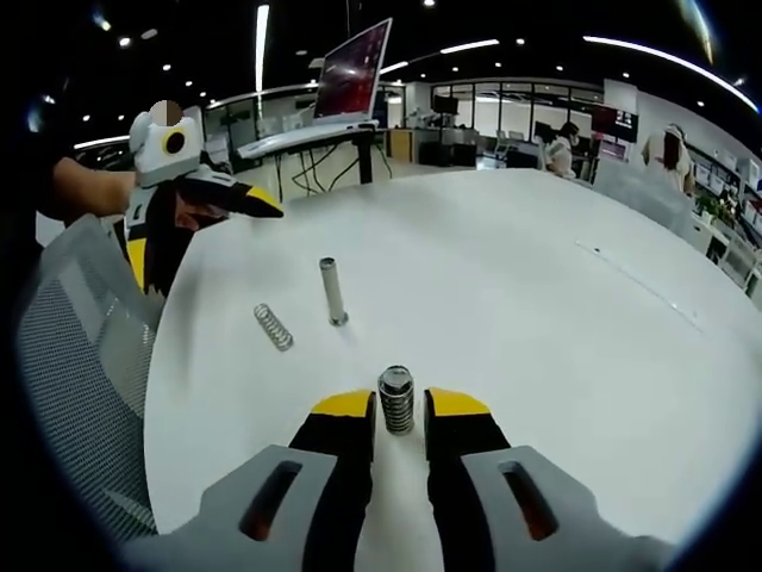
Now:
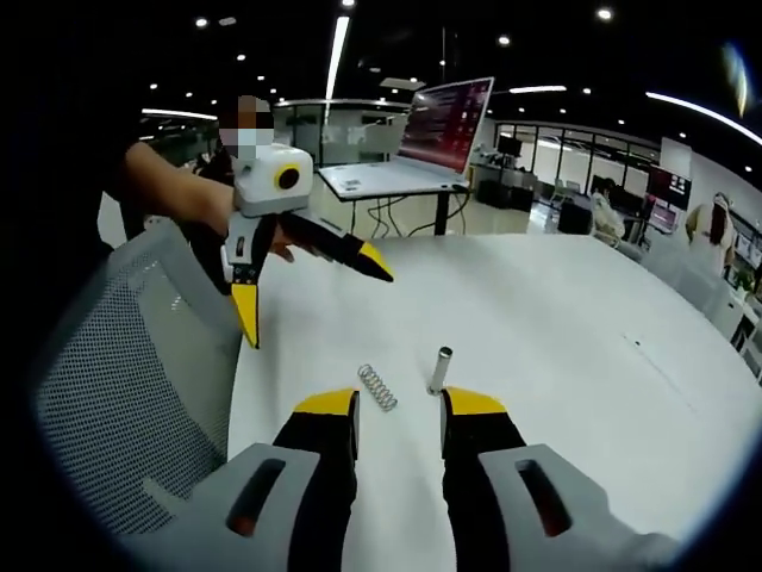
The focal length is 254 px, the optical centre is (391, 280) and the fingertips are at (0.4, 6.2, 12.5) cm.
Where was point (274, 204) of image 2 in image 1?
[166, 170]
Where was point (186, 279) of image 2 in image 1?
[107, 266]
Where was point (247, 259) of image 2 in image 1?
[141, 220]
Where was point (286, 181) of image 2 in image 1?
[173, 146]
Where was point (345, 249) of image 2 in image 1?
[237, 198]
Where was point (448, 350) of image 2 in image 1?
[330, 260]
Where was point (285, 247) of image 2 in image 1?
[189, 216]
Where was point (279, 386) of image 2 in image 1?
[195, 342]
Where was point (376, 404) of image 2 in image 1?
[273, 343]
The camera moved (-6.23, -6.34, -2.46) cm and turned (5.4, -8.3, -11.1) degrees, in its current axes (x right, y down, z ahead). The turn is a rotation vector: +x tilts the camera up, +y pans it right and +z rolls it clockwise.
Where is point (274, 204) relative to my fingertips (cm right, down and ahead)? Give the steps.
Same point in image 1: (166, 170)
Lens distortion: too large to triangulate
Depth by eye ≈ 21.5 cm
Right of the camera ≈ -11.1 cm
Down from the camera ≈ -7.3 cm
Offset = (right, down, depth) - fingertips = (-11.1, -7.3, 21.5) - (0.4, 6.2, 12.5) = (-11.5, -13.5, 9.0) cm
Would closing now pinch that exact spot? no
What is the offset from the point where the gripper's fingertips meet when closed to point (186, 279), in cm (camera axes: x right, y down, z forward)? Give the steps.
Same point in image 1: (107, 266)
Lens distortion: too large to triangulate
Depth by eye ≈ 21.9 cm
Right of the camera ≈ -23.4 cm
Down from the camera ≈ -0.2 cm
Offset = (right, down, depth) - fingertips = (-23.4, -0.2, 21.9) - (0.4, 6.2, 12.5) = (-23.8, -6.4, 9.4) cm
Would closing now pinch that exact spot? no
